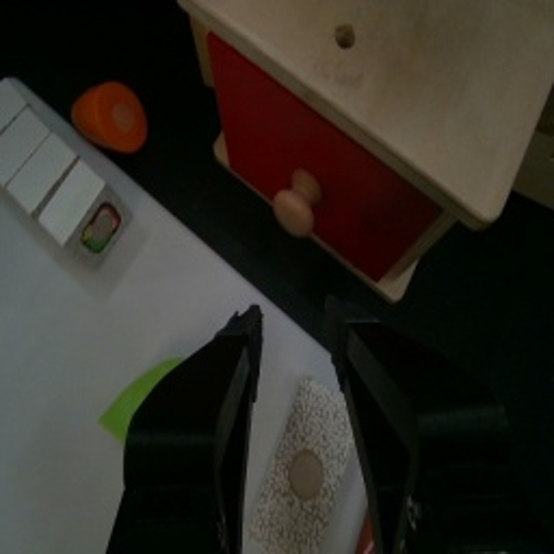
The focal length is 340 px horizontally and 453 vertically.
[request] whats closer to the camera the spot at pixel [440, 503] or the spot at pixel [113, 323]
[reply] Looking at the spot at pixel [440, 503] and the spot at pixel [113, 323], the camera sits closer to the spot at pixel [440, 503].
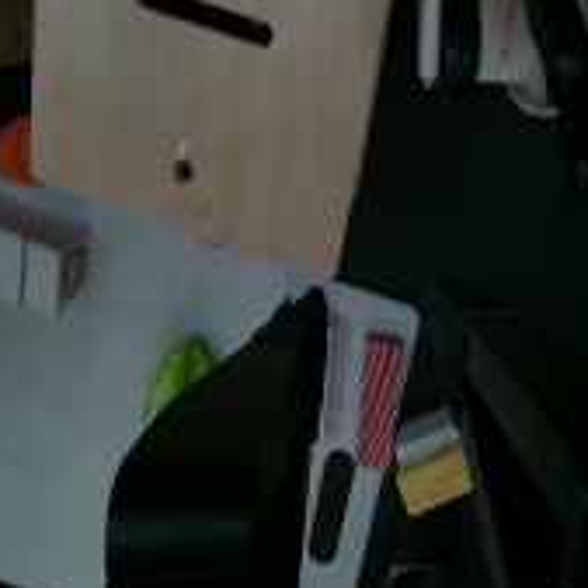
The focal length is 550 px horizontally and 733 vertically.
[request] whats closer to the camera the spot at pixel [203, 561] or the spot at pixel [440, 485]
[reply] Looking at the spot at pixel [203, 561] and the spot at pixel [440, 485], the camera sits closer to the spot at pixel [203, 561].
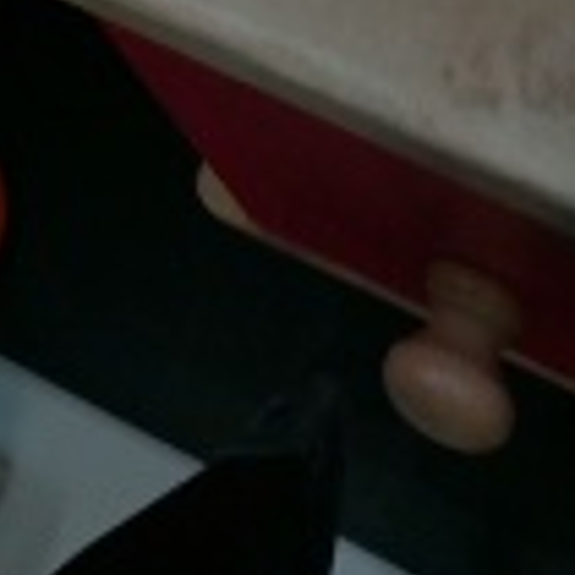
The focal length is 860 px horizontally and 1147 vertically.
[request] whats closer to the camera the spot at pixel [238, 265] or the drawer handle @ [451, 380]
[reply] Looking at the spot at pixel [238, 265] and the drawer handle @ [451, 380], the camera sits closer to the drawer handle @ [451, 380].
